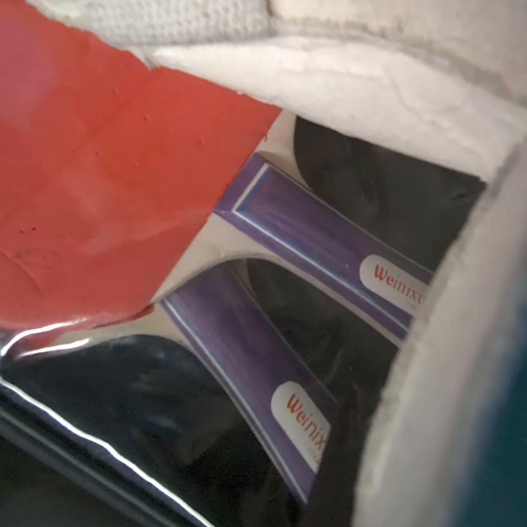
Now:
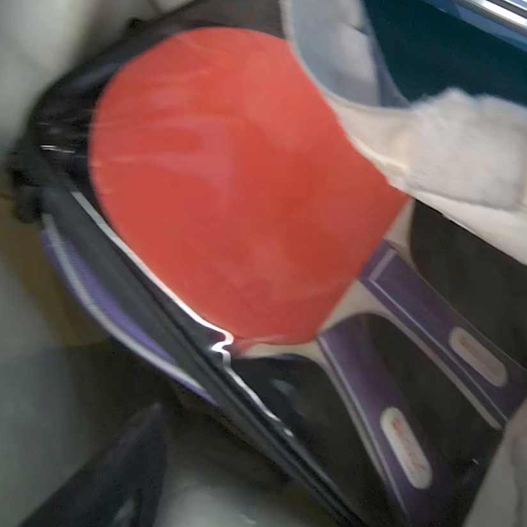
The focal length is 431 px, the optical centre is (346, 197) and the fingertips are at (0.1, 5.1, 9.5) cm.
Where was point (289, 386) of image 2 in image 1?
[132, 385]
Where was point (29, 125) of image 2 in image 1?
out of view
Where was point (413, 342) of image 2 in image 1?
[313, 286]
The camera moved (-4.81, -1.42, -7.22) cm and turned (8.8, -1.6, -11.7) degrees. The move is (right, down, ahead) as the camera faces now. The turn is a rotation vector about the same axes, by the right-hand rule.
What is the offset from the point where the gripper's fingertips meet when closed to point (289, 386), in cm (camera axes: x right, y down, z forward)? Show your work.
Match in image 1: (132, 385)
Lens distortion: small
Without the rotation = (132, 385) rotated by (-8.8, 1.6, 11.7) degrees = (89, 415)
Parallax in x = 89 − 289 = -200 px
Pixels from centre = 89 − 346 = -257 px
Depth = (focal length × move right − pixels from centre × move ahead) ÷ parallax = (431 × (-4.81) − (-257) × (-7.22)) ÷ (-200) = (-2073.11 − 1855.54) ÷ (-200) = -3928.65 ÷ (-200) = 19.6 cm
Right of the camera ≈ -2.6 cm
Down from the camera ≈ 8.1 cm
Offset = (right, down, depth) − fingertips = (-2.6, 8.1, 19.6) − (0.1, 5.1, 9.5) = (-2.7, 3.0, 10.1) cm
Between the fingers? no
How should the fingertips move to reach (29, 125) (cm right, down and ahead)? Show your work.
Match in image 1: out of view, so can't triangulate
Depth ≈ 19.7 cm
Right of the camera ≈ -14.5 cm
Down from the camera ≈ -3.0 cm
Offset = (right, down, depth) − fingertips = (-14.5, -3.0, 19.7) − (0.1, 5.1, 9.5) = (-14.6, -8.1, 10.2) cm
Between the fingers? no
